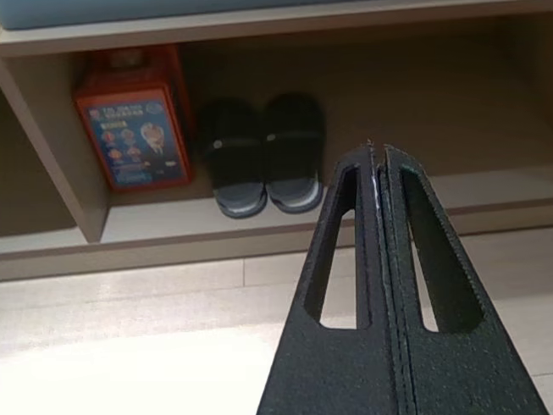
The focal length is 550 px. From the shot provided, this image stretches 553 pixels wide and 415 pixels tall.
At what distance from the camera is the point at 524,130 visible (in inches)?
37.23

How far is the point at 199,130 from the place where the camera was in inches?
38.86

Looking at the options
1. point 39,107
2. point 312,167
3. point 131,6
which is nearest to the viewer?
point 131,6

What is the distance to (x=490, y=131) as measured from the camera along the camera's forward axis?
952mm

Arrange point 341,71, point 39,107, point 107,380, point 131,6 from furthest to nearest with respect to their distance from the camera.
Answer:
1. point 341,71
2. point 107,380
3. point 39,107
4. point 131,6

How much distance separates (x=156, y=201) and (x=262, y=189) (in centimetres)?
18.1

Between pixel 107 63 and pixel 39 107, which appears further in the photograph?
pixel 107 63

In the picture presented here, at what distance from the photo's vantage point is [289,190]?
881mm

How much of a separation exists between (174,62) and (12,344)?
1.632 ft

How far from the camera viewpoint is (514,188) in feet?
2.845

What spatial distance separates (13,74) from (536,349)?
0.774 meters

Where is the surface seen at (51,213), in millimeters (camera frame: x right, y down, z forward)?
(-365, 9, 938)

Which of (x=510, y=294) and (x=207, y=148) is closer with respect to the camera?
(x=510, y=294)

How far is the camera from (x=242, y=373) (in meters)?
0.799

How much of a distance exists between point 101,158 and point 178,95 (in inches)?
6.19

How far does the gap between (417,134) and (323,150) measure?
0.171 meters

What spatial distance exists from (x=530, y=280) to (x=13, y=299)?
0.822 meters

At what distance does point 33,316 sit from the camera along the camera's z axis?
2.946ft

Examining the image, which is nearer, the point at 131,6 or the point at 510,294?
the point at 131,6

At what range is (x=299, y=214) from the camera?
88.1 cm

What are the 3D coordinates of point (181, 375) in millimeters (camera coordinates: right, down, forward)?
(-132, 239, 809)

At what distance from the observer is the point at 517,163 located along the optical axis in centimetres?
89.7

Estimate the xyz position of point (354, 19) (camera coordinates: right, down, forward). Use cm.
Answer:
(8.9, -21.3, 61.4)
